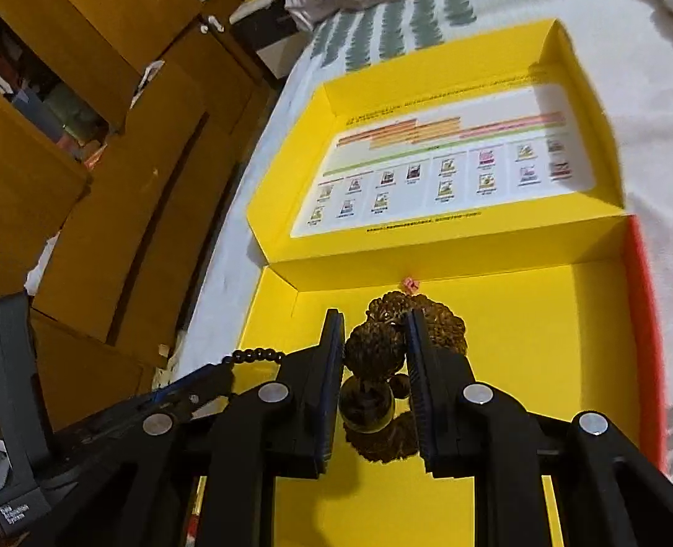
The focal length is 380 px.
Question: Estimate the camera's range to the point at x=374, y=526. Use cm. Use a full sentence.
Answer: Relative to the camera, the point at x=374, y=526 sits at a depth of 24.2 cm.

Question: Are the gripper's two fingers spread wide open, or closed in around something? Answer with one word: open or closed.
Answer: Closed

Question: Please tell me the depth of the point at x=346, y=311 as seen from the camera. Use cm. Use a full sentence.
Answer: Relative to the camera, the point at x=346, y=311 sits at a depth of 36.1 cm.

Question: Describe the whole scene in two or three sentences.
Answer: A black gripper reaches over an open yellow box, with rough, dark brown beads between its fingers. The box rests on white fabric with a green pattern near the top, and a printed white panel is visible inside its raised lid. Brown wooden furniture stands to the left.

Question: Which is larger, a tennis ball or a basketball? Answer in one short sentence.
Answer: A basketball is larger than a tennis ball.

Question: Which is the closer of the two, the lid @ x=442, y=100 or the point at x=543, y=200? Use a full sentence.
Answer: Between the lid @ x=442, y=100 and the point at x=543, y=200, the one that comes first in depth is the point at x=543, y=200.

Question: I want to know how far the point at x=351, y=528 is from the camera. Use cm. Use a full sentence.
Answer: The distance between the lens and the point at x=351, y=528 is 25.0 cm.

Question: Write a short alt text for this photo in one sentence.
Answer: A black two-fingered gripper with dark brown beads between its fingers over an open yellow box.

